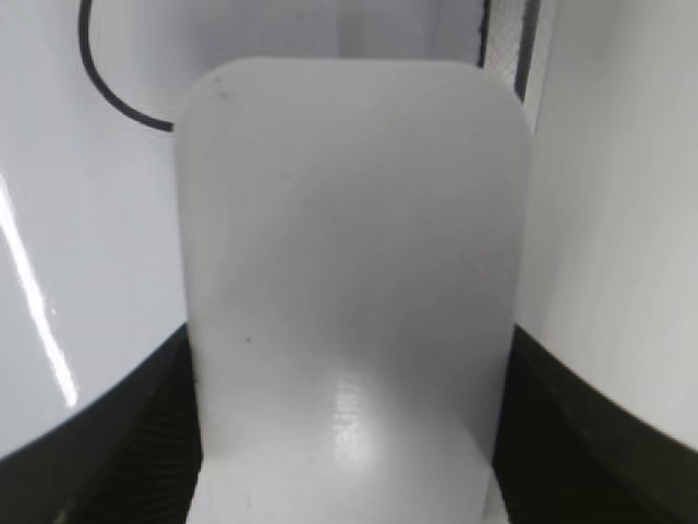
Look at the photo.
In camera coordinates, pixel 452,376 has a depth of 10.1 centimeters.
The straight-line distance between the eraser at pixel 350,252 and pixel 212,368 is 3.5 centimeters.
By my estimate, the eraser at pixel 350,252 is 9.2 centimeters from the camera.
